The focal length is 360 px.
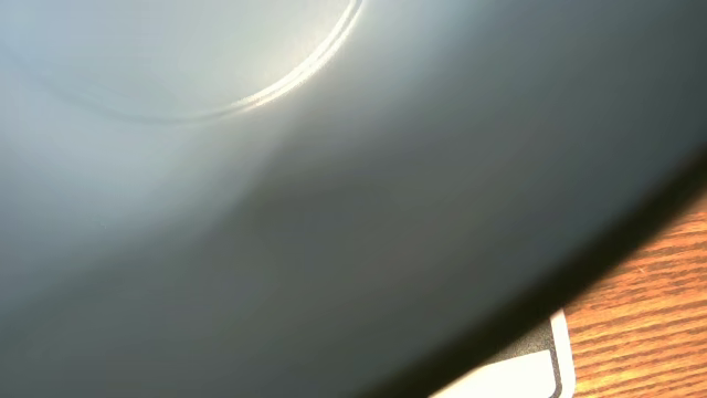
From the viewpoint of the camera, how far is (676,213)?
11.9 centimetres

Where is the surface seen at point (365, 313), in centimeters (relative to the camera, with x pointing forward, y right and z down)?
(10.0, 0.3, 3.2)

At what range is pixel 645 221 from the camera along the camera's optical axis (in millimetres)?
118

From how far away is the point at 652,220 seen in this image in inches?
4.67

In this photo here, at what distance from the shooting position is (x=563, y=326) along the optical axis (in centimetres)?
10.1

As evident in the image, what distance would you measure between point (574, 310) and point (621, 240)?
28 mm

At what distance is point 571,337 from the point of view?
0.118 metres

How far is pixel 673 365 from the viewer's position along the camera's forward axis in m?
0.118

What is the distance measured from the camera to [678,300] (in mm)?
119

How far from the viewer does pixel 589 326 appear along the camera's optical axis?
118 mm

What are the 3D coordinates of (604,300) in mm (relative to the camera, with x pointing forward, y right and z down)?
(118, 83, 33)

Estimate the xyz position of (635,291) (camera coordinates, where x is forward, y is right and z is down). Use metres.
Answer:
(0.119, 0.094, 0.031)

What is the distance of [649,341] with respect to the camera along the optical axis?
0.118 metres

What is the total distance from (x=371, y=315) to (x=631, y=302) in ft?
0.294
